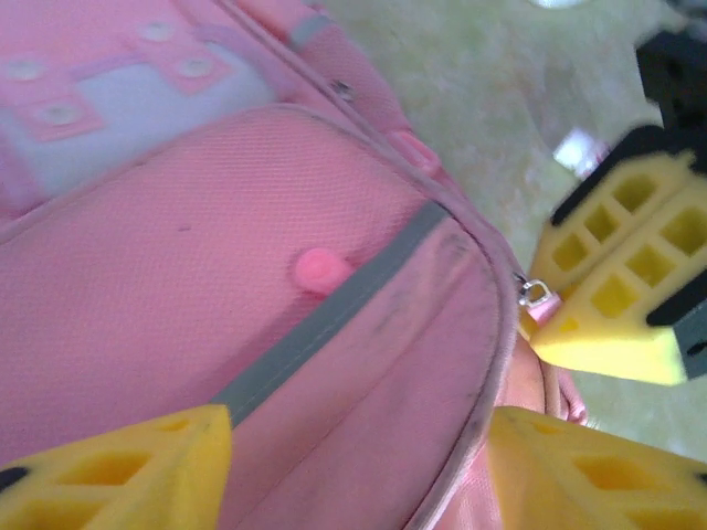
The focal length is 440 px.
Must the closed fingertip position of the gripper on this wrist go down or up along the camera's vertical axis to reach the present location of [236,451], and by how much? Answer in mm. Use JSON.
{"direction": "down", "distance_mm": 22}

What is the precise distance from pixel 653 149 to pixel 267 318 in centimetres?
12.4

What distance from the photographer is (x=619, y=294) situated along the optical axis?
0.117 m

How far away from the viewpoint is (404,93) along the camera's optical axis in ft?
1.102

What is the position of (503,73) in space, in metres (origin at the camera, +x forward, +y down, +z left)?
(0.361, -0.160, -0.125)

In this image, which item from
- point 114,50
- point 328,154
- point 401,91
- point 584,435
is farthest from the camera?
point 401,91

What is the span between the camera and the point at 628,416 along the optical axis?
0.255m

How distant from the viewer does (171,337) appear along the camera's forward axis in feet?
0.448

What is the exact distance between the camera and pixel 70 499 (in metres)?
0.058

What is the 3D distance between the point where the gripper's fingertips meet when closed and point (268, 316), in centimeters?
5.7

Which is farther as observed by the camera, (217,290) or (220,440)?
(217,290)

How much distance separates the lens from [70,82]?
0.177m

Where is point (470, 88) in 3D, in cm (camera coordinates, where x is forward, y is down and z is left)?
(34.8, -14.2, -9.4)

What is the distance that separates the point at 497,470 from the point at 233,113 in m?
0.170

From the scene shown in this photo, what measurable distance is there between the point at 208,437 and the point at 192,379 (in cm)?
5.6

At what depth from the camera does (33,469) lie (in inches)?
2.54

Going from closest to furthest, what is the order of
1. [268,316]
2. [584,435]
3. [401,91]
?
1. [584,435]
2. [268,316]
3. [401,91]

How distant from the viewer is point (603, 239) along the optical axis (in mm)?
131

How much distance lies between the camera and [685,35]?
0.124 meters

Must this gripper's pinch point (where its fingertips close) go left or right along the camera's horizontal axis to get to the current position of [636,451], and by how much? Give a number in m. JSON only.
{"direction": "right", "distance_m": 0.045}

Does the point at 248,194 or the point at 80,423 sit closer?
the point at 80,423

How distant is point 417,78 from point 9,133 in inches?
10.83

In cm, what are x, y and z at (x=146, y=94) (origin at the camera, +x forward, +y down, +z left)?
(18.3, -7.2, 8.8)

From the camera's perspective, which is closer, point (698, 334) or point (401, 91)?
point (698, 334)

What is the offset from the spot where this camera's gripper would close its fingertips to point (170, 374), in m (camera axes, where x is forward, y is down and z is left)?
(0.038, 0.004, 0.057)

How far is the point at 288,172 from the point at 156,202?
0.048 meters

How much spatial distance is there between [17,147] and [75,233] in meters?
0.048
